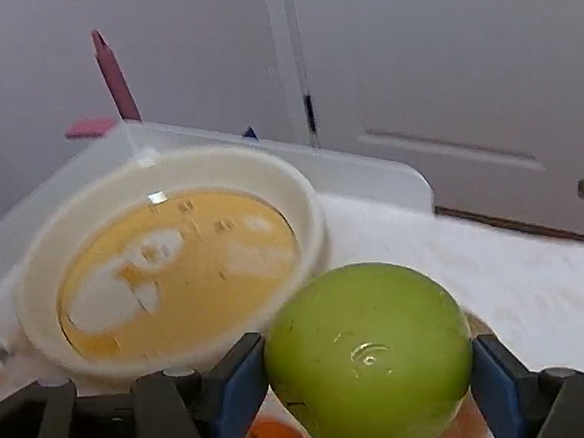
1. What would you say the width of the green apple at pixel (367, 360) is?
I'd put it at 4.5 centimeters.
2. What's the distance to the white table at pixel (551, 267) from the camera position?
The camera is 32.2 centimeters from the white table at pixel (551, 267).
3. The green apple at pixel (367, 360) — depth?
Somewhere near 11.6 centimeters.
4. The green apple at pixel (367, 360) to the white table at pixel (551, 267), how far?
About 23.2 centimeters.
